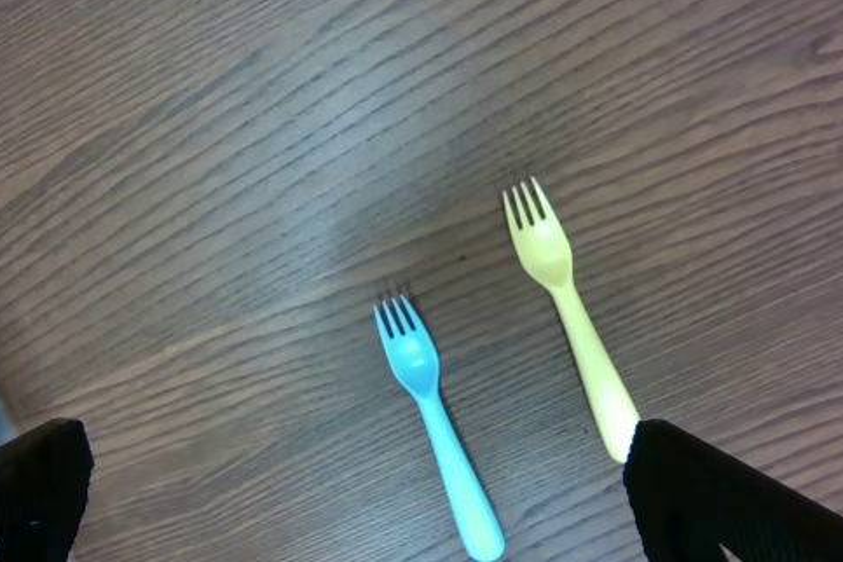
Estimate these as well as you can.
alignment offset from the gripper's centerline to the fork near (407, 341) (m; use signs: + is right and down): (0.029, 0.096)
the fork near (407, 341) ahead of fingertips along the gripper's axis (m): 0.176
